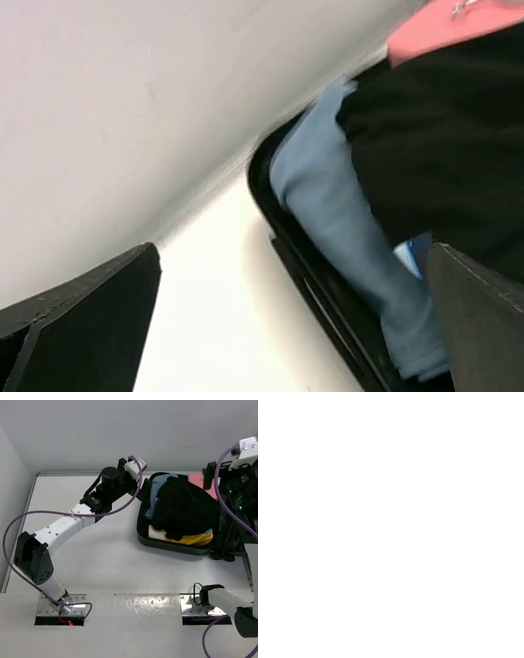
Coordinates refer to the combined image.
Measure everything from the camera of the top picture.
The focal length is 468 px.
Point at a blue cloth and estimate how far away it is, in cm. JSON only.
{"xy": [338, 208], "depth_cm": 39.6}
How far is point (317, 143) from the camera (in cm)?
42.4
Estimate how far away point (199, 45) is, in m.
0.573
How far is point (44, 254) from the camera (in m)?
0.567
